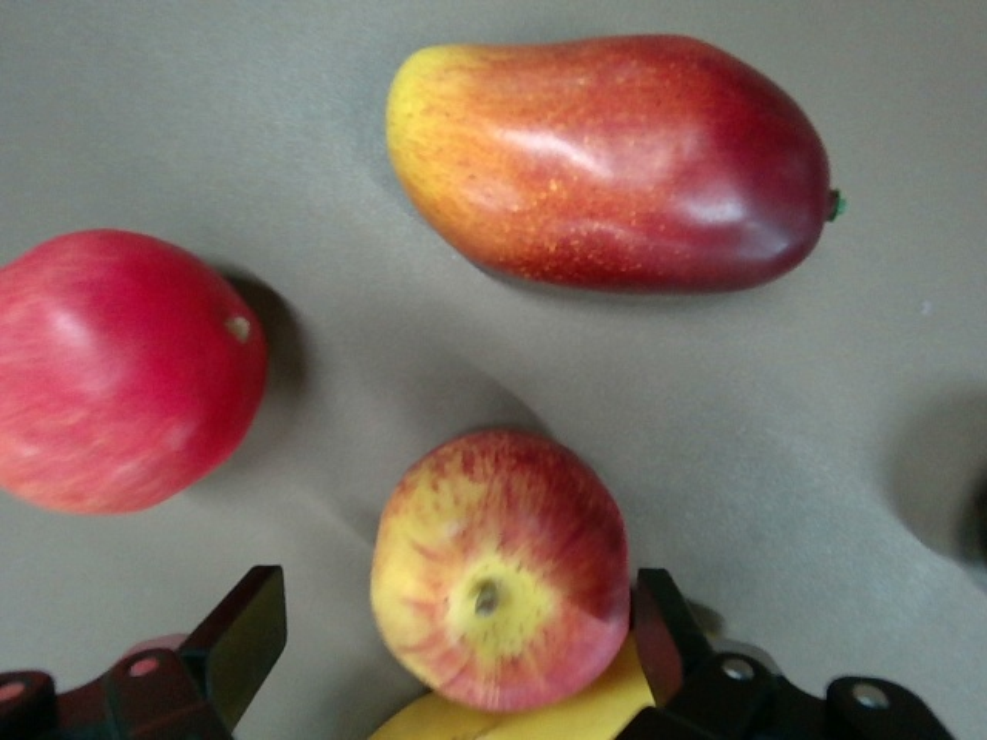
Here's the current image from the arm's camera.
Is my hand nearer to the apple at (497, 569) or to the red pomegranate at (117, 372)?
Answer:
apple
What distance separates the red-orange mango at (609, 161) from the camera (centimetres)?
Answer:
14.2
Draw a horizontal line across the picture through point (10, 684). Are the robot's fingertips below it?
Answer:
no
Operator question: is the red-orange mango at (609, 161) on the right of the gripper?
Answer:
yes
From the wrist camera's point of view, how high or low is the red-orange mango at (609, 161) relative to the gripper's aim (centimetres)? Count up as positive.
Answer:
11.5
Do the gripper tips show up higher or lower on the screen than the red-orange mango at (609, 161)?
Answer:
lower
